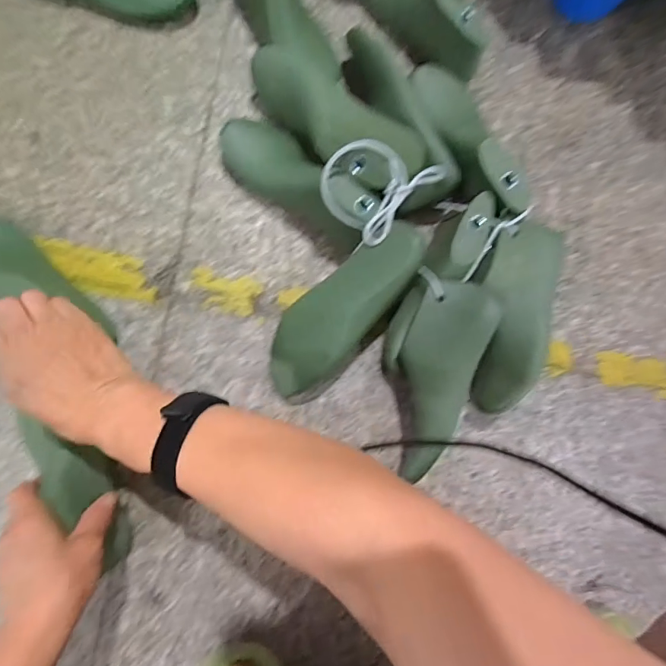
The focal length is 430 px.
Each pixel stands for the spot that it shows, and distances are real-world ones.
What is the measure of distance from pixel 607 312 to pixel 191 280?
478 millimetres

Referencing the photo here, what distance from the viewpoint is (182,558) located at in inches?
16.73

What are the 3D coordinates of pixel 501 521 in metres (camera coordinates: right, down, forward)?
(0.184, 0.206, 0.475)

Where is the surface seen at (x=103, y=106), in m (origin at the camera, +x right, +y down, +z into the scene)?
(-0.240, -0.237, 0.455)

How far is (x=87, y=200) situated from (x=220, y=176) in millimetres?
135

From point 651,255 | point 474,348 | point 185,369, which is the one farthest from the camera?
point 651,255

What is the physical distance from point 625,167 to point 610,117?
68 millimetres

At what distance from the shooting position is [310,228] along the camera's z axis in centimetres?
46.4

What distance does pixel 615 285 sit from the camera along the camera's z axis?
52.1 cm

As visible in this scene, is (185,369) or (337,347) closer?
(337,347)

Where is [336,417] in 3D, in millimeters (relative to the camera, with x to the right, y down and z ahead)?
(4, 89, 457)

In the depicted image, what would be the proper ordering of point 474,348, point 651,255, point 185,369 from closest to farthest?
point 474,348 → point 185,369 → point 651,255

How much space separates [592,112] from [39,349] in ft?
2.124

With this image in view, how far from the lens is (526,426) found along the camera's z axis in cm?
48.8

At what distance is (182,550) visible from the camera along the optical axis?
425mm

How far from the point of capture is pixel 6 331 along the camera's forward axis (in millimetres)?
307

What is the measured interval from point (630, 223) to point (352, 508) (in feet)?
1.725

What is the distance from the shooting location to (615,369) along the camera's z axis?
51.0cm

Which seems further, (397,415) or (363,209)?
(397,415)

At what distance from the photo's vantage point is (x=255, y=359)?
1.478ft

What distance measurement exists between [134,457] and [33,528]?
0.104 metres

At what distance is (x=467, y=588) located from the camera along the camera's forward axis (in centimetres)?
16.7

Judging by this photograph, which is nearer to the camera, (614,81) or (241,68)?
(241,68)
